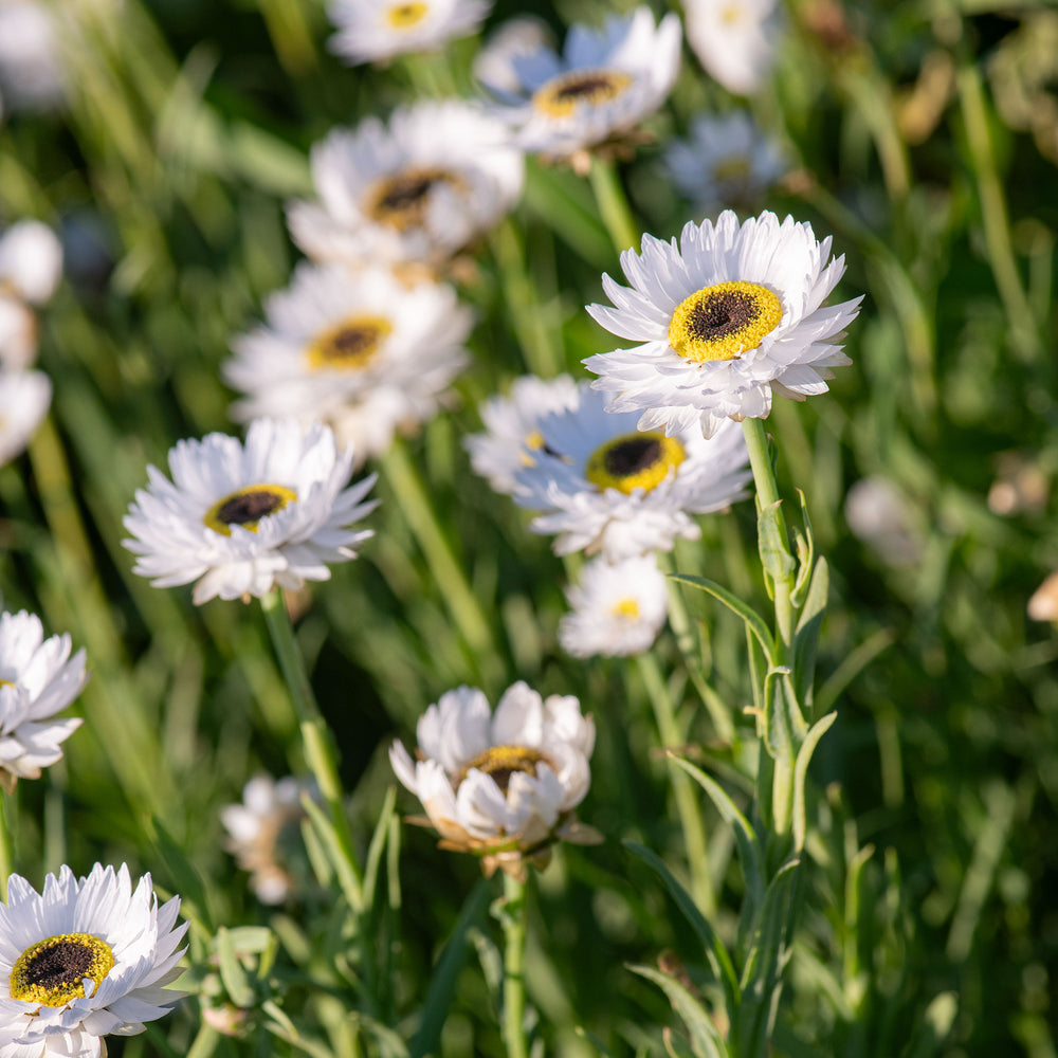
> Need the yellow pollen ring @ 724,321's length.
I'd guess 1.8 centimeters.
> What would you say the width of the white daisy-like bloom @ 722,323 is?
Just about 4.3 centimeters.
